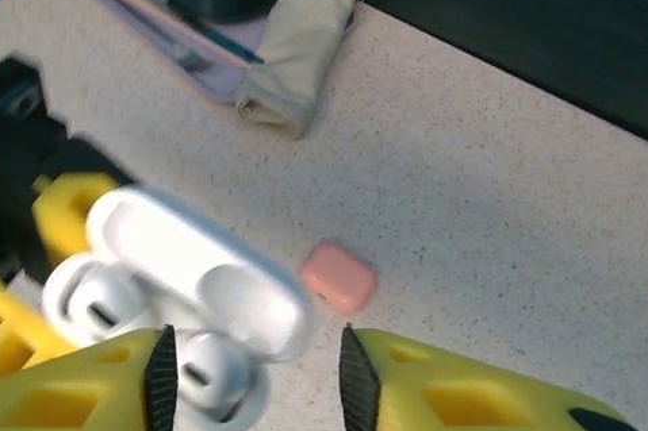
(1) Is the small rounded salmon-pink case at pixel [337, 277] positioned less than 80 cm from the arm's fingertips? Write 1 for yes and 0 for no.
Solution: 1
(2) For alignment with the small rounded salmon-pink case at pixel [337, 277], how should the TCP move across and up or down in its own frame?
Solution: 6.8 cm to the right; 20.8 cm down
